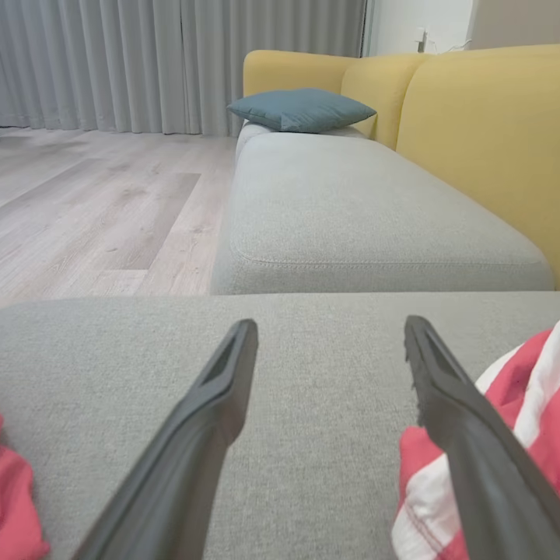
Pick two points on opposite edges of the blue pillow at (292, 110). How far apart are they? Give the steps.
True size ≈ 63.8 cm
Opposite edges: (230, 110), (375, 110)
Size in the image = 375 - 230 = 145 px
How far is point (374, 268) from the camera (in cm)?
56.0
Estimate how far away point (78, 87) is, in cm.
300.1
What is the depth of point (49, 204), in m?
1.581
